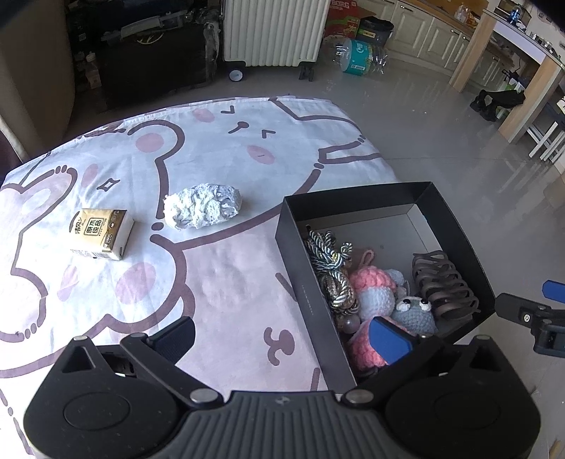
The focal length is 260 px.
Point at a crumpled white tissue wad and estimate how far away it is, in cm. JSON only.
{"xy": [203, 210], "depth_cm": 25.3}
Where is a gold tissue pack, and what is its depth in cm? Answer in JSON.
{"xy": [102, 236], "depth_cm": 23.4}
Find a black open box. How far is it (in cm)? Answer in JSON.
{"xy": [307, 278], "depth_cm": 21.4}
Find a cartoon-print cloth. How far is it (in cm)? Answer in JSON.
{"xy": [219, 268], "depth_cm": 26.4}
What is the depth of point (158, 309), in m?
0.234
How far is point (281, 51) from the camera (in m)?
0.714
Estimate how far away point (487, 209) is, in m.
0.665
